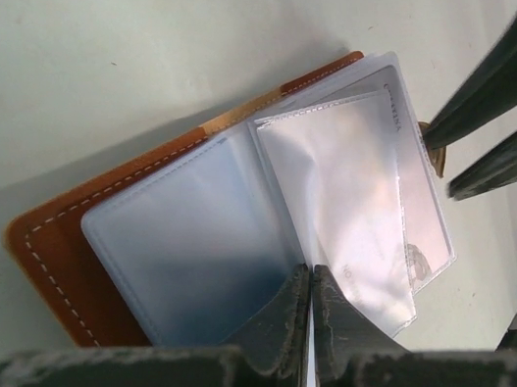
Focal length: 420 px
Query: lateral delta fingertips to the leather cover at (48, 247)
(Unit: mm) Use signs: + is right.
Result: -55
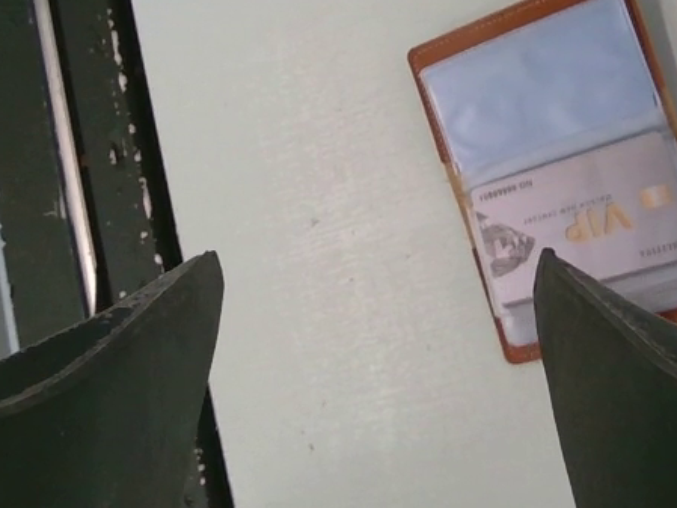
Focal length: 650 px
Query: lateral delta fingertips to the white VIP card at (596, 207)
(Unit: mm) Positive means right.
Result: +93
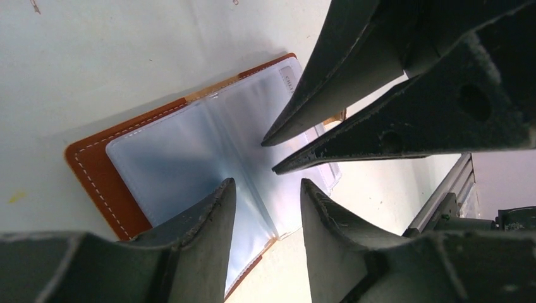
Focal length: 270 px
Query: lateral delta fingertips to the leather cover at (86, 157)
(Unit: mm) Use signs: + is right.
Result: -72
